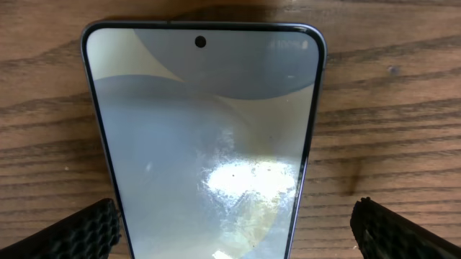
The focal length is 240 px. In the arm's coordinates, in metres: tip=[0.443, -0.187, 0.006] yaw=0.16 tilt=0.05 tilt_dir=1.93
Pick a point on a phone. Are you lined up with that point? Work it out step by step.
Phone: at (205, 86)
Where the gripper would land: (228, 209)
Offset right in the image ≈ -0.007 m
Offset up in the image ≈ 0.052 m
Image right, in the arm's axes = (cos(yaw), sin(yaw)) = (cos(0.16), sin(0.16)) = (0.987, 0.159)
Image up, in the arm's axes = (-sin(yaw), cos(yaw)) = (-0.159, 0.987)
Move = offset right * image right + offset up * image up = -0.007 * (0.987, 0.159) + 0.052 * (-0.159, 0.987) = (-0.015, 0.050) m
Goal = tip + move = (0.443, -0.187) + (-0.015, 0.050) = (0.428, -0.137) m
Length of the move = sqrt((-0.015)^2 + 0.050^2) = 0.052 m
Lined up (within 0.02 m)? 0.052 >= 0.02, so no
